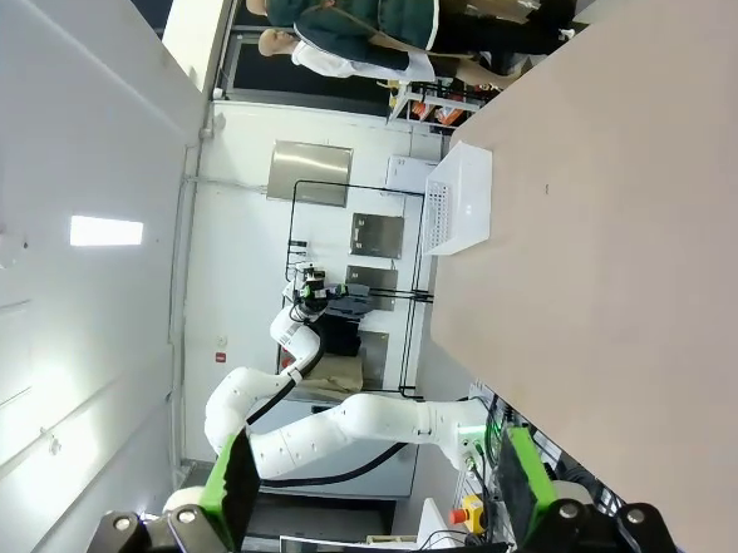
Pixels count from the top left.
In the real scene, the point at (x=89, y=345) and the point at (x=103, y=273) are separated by 0.47 metres, point to point.
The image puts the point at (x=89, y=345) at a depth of 2.44 metres.
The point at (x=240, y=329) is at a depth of 4.20 metres.
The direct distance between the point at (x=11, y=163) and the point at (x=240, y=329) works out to 2.88 metres.
